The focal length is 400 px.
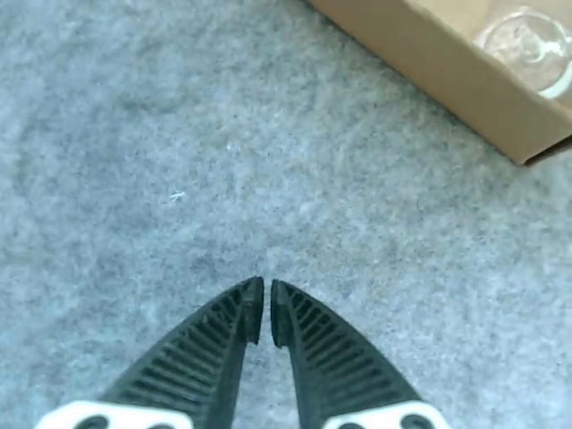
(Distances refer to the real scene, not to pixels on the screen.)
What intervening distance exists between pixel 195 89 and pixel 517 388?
0.16 m

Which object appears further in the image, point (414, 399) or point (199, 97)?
point (199, 97)

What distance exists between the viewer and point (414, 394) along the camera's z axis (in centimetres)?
8.1

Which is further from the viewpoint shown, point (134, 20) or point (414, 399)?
point (134, 20)

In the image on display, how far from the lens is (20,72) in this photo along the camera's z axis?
0.17 m

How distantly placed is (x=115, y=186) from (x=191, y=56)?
0.195 ft

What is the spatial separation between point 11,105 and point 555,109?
19.4 cm

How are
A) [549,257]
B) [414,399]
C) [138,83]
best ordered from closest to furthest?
1. [414,399]
2. [549,257]
3. [138,83]

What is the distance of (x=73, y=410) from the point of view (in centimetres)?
7.1

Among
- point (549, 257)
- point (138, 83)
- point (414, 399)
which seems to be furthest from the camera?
point (138, 83)

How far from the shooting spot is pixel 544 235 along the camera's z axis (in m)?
0.14

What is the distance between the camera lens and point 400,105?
5.99 inches

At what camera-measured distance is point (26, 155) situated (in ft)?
0.52

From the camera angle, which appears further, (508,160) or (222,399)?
(508,160)

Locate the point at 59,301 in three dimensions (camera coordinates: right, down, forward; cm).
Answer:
(-8.6, 3.2, 14.8)

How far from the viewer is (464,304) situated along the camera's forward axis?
0.14 meters

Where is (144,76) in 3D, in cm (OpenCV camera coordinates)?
(-6.1, -5.5, 16.2)

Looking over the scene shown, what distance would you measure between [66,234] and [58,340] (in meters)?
0.04

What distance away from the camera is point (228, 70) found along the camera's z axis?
16.0cm

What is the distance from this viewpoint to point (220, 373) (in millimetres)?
87

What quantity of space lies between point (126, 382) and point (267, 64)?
12.3 centimetres

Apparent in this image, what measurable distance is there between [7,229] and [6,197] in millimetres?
12

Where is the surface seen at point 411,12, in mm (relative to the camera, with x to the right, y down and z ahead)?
(34, -60, 120)
